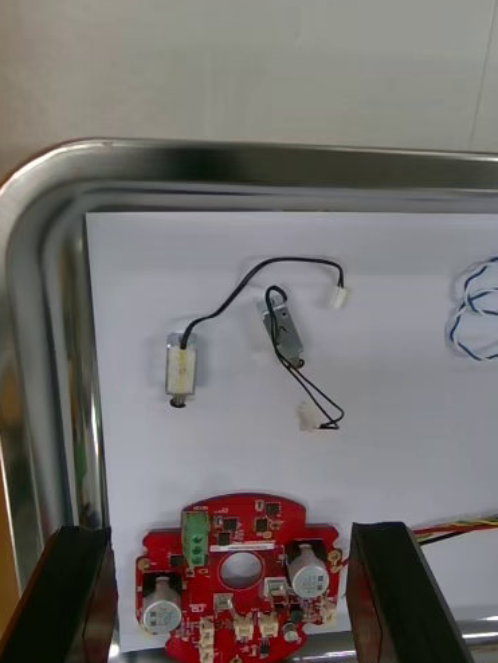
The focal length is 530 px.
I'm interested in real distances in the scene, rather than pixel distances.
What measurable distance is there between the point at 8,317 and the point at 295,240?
0.325ft

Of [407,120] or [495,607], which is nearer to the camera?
[407,120]

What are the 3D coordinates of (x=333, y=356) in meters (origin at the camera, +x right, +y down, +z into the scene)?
(0.033, 0.010, 0.210)

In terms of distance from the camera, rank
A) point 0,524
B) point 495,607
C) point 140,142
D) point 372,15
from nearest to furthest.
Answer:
point 140,142, point 372,15, point 0,524, point 495,607

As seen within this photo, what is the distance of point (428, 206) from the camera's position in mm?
187

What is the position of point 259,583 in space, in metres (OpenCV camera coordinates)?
(0.005, 0.112, 0.243)

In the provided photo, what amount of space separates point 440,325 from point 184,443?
0.370ft

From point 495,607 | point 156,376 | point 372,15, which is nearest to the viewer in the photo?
point 372,15

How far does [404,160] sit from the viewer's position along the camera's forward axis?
0.15 meters

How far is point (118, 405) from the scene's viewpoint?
0.21 metres

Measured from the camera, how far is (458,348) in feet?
0.71

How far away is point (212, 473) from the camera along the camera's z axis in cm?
22.4

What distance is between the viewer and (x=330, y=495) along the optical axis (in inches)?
9.34

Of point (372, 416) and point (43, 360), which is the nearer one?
point (43, 360)

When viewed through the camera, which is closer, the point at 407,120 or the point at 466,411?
the point at 407,120

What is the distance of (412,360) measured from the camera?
8.46 inches

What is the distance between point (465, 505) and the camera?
0.819 feet

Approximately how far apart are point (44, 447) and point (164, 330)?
0.191 ft

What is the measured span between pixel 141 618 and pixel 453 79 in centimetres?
23.8

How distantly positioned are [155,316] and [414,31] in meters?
0.13

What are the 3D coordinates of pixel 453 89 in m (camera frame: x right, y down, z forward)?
(0.070, -0.083, 0.176)

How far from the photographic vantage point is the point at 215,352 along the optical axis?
0.20 metres

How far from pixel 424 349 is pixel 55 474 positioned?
0.15m
